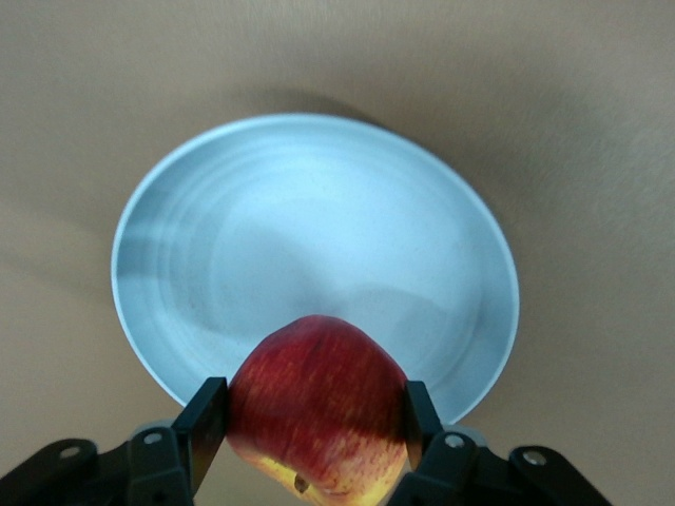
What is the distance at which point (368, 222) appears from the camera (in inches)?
7.89

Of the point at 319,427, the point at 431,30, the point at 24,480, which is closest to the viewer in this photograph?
the point at 24,480

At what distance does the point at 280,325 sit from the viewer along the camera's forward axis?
233 millimetres

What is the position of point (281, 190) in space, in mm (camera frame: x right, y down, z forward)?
(-29, -32, 197)

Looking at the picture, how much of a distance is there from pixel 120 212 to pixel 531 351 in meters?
0.237

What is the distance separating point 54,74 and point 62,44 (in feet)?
0.048

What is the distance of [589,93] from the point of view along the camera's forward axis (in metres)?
0.168

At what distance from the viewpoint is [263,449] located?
132 mm

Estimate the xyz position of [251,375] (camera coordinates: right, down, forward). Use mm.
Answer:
(-31, 41, 141)

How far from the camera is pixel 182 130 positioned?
0.192 meters

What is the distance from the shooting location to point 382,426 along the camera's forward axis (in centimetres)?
13.1

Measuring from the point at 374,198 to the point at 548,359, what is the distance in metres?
0.139

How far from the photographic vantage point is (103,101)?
189mm

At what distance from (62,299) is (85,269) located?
0.031 meters

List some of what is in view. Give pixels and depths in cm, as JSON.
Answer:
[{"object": "apple", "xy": [317, 406], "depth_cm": 12.8}, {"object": "blue plate", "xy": [306, 233], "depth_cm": 20.7}]

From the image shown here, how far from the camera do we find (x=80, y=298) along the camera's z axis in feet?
0.800

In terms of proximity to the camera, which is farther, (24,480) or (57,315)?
(57,315)

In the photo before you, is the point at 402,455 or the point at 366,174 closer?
the point at 402,455
